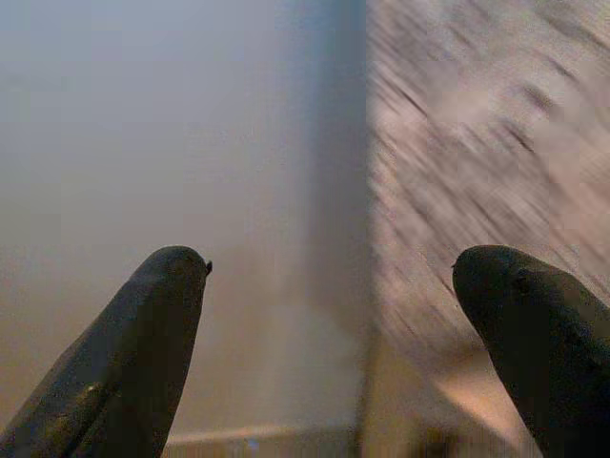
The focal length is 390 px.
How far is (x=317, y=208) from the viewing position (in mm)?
425

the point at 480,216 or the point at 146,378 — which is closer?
the point at 146,378

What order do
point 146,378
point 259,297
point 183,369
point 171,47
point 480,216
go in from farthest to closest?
point 259,297 → point 171,47 → point 480,216 → point 183,369 → point 146,378

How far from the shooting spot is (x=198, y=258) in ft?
0.331

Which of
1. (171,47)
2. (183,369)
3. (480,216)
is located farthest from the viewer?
(171,47)

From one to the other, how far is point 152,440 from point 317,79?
33.1cm

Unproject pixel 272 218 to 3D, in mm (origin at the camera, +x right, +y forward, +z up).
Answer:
(-36, 429, 10)

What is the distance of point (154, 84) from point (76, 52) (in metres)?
0.064

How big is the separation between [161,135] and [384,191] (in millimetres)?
276

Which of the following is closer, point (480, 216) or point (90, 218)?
point (480, 216)

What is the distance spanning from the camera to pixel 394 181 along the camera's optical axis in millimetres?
162

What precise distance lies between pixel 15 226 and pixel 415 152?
0.437 meters

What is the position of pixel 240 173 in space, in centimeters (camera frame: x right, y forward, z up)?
(-6.6, 39.7, 5.5)

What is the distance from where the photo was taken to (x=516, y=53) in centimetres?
14.7

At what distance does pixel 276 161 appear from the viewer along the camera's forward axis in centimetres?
39.3

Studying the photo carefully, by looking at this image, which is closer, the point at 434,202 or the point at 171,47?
the point at 434,202

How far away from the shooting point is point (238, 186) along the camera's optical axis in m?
0.405

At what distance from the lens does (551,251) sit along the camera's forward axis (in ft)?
0.517

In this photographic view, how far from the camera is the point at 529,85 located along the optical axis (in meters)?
0.147

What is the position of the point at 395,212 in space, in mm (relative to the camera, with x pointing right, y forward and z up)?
(38, 165, 6)

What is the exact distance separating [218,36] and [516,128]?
10.37 inches

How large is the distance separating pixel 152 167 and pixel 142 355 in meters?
0.354

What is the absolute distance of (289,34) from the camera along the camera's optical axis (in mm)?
328
